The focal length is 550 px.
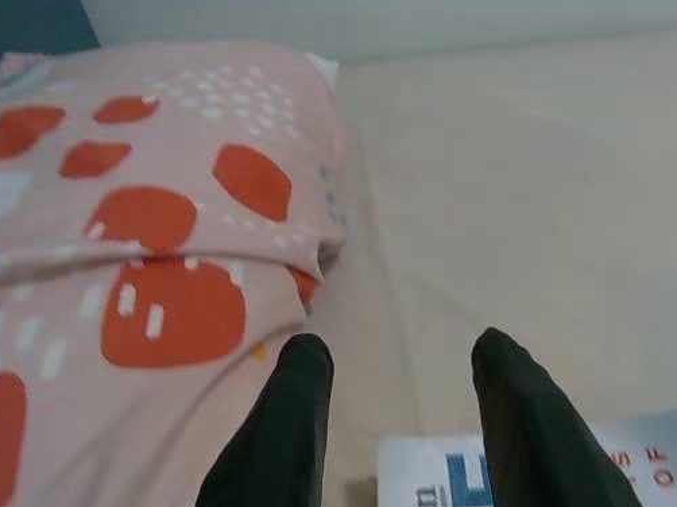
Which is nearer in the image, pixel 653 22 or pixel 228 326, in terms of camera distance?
pixel 228 326

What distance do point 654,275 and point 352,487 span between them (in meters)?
0.254

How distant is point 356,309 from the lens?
400 mm

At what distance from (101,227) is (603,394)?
28.4 centimetres

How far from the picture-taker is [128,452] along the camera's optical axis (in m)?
0.203

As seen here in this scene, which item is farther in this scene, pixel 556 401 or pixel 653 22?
pixel 653 22

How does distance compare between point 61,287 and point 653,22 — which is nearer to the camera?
point 61,287

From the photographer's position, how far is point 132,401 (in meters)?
0.217

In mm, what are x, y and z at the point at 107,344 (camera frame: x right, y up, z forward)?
(-96, -38, 233)

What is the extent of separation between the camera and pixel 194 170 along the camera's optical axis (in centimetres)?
33.3

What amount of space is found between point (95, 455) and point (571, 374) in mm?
255

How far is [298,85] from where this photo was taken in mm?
496

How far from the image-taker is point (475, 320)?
368 millimetres

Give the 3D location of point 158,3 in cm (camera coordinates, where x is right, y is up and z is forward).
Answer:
(-25.6, 35.6, 80.3)

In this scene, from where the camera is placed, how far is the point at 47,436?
204 mm

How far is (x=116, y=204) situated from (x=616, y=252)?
1.114 feet

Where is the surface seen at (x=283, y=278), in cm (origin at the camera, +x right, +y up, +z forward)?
(-3.1, -1.4, 31.3)

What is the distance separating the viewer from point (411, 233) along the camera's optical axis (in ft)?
1.512

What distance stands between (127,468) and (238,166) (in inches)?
8.02

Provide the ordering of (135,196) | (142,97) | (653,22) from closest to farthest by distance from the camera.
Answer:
(135,196), (142,97), (653,22)

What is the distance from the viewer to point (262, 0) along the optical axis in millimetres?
796

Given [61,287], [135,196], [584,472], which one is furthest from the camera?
[135,196]

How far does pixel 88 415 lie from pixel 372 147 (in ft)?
1.468
